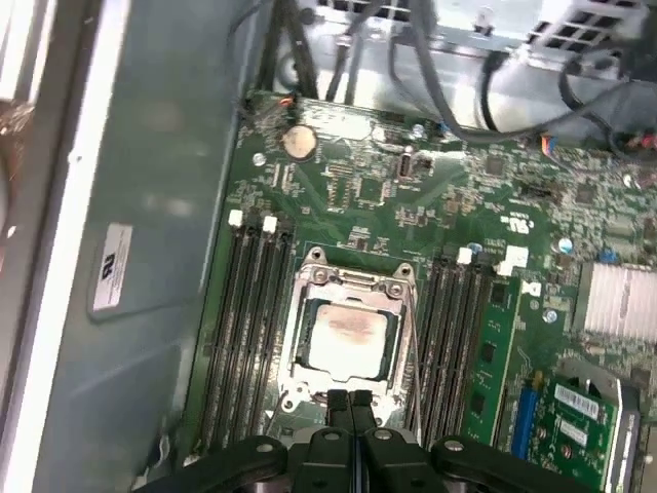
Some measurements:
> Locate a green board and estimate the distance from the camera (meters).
(360, 184), 0.254 m
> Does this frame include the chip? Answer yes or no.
Yes.
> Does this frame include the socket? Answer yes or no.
Yes.
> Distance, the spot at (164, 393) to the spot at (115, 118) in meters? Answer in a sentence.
Between the spot at (164, 393) and the spot at (115, 118), the distance is 0.159 m.
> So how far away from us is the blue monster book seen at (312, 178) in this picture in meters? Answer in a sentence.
There isn't a blue monster book in this view.
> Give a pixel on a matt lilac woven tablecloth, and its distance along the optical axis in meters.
This image doesn't seem to have a matt lilac woven tablecloth in it.
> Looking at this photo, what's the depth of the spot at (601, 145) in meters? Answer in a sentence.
Along the camera's viewing axis, the spot at (601, 145) is 0.253 m out.
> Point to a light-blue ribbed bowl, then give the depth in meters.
I can't spot any light-blue ribbed bowl.
